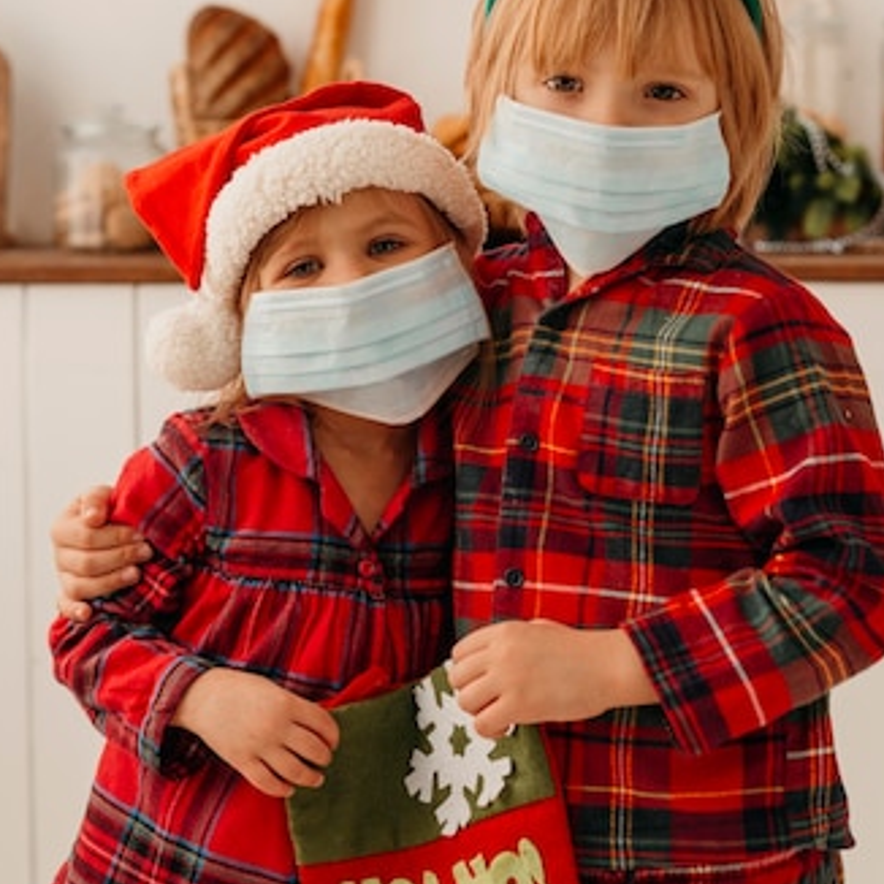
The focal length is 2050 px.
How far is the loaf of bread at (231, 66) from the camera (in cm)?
278.1
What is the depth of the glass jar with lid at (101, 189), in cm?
274.2
